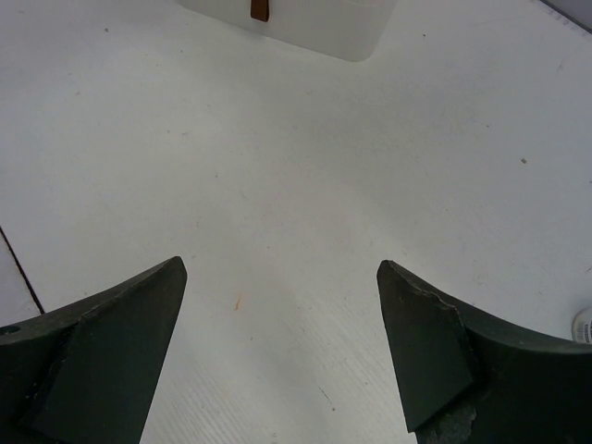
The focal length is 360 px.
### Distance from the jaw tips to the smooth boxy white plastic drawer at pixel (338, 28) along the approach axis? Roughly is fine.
36 centimetres ahead.

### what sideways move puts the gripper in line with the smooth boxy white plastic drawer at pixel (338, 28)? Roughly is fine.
Just about 5 centimetres right.

